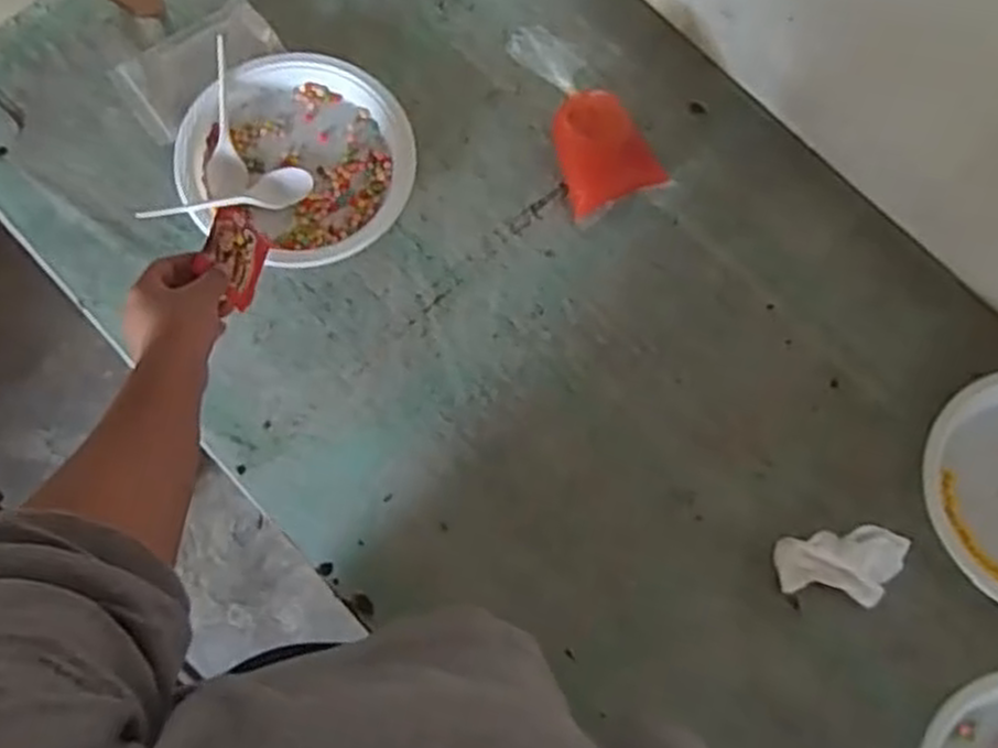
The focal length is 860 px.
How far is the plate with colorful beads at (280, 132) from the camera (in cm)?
78.3
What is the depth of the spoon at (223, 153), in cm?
78.4
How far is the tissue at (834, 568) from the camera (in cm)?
69.3
